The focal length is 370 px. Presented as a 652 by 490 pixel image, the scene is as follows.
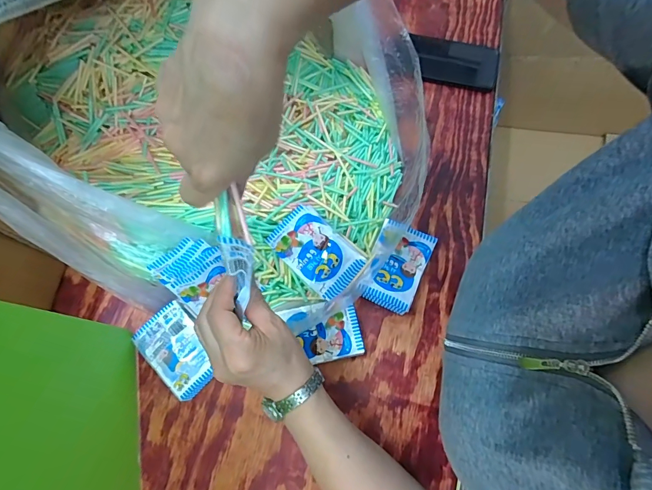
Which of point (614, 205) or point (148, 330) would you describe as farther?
point (148, 330)

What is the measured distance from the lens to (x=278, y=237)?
465 mm

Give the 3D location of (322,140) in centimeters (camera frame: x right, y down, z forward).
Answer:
(-0.5, -14.6, 52.5)

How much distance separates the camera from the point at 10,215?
0.345m

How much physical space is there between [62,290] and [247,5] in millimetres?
486

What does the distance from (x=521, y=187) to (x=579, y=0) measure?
0.834 m

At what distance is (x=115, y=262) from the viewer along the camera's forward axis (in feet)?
1.429

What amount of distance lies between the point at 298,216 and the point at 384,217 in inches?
4.71

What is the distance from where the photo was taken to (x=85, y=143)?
47.1 centimetres

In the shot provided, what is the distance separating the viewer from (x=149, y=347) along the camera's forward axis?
45.7cm

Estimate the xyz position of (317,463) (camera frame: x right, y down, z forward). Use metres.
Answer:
(-0.008, 0.187, 0.316)

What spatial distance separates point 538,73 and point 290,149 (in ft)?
2.267

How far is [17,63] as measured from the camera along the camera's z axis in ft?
1.598

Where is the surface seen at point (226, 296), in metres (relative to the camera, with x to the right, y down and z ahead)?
(-0.082, 0.042, 0.301)

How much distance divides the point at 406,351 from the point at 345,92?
0.369 metres

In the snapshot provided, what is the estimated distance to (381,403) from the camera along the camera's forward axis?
17.90 inches

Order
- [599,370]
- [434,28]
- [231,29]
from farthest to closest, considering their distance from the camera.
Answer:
1. [434,28]
2. [599,370]
3. [231,29]

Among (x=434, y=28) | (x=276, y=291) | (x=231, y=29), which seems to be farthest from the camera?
(x=434, y=28)

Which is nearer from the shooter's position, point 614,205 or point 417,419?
point 614,205

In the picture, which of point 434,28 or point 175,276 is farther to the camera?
point 434,28

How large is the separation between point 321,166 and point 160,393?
1.181 ft

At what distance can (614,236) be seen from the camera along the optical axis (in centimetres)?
21.3

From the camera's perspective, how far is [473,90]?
1.954 ft
